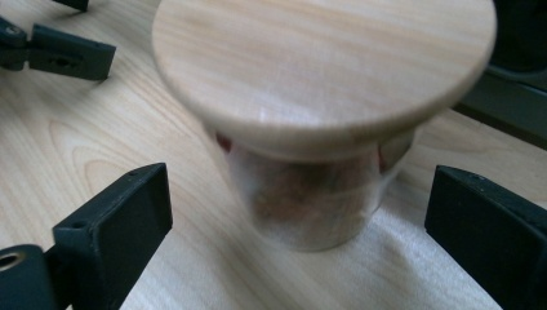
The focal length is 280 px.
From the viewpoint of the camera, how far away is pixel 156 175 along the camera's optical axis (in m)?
0.084

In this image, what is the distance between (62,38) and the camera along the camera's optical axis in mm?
143

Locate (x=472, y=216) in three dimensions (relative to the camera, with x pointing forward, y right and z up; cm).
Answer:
(7.4, 5.3, -1.6)

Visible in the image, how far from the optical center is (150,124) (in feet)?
0.509

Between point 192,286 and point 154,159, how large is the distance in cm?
6.5

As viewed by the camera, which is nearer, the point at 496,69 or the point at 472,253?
the point at 472,253

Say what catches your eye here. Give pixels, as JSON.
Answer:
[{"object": "jar", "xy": [310, 208]}]

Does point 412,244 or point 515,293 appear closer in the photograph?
point 515,293

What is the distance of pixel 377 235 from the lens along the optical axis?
0.120 meters

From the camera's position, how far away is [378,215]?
0.124 m

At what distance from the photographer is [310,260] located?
11.6 cm

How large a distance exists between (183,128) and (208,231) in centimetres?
6.0

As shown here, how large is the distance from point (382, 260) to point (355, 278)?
14mm

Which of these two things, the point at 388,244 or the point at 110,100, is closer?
the point at 388,244

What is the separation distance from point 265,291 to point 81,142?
0.411ft

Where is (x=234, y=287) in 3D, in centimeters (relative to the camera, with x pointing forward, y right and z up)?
(11.3, -1.6, -5.3)

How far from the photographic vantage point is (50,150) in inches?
5.98

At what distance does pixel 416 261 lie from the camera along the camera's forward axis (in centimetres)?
11.4
